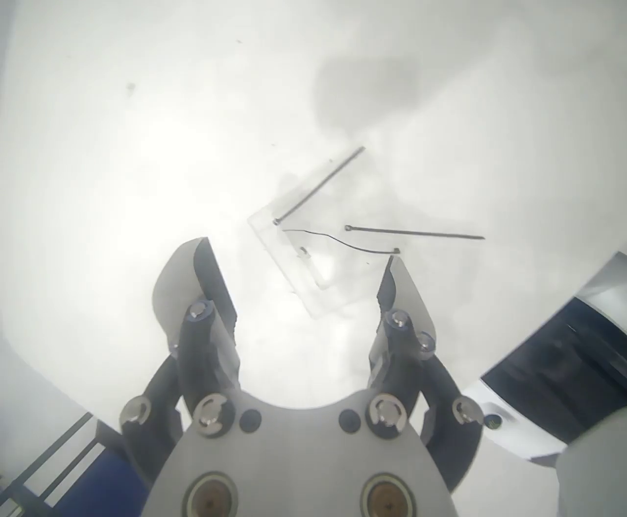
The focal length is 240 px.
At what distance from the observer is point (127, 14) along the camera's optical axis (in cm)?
17.2

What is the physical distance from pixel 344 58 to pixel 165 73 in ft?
0.476

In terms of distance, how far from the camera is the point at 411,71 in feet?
0.503

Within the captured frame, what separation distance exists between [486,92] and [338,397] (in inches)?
11.88

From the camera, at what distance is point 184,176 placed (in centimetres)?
20.9

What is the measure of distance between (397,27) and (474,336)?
9.80 inches

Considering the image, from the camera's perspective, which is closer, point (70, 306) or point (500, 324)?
point (500, 324)

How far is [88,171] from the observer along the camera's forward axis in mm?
225

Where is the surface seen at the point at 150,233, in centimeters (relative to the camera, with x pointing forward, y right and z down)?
(23.5, -15.8, -2.5)

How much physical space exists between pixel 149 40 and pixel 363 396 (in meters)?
0.284

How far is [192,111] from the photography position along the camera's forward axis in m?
0.189

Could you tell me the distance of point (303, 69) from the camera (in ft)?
0.542

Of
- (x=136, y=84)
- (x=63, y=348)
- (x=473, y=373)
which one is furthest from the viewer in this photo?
(x=63, y=348)

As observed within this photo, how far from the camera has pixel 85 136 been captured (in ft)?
0.702

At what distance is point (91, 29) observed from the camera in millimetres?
180

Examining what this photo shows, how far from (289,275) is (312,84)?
0.154 metres

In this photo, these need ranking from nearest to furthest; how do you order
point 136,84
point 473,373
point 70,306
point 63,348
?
point 136,84 < point 473,373 < point 70,306 < point 63,348

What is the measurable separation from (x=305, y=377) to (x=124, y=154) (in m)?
0.290

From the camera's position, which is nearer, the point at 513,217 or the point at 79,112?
the point at 513,217

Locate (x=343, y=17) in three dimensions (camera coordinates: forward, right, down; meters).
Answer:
(0.150, 0.027, -0.165)

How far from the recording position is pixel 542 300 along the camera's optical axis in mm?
183

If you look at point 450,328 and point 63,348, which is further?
point 63,348

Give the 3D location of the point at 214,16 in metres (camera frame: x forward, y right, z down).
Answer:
(0.163, -0.068, -0.182)
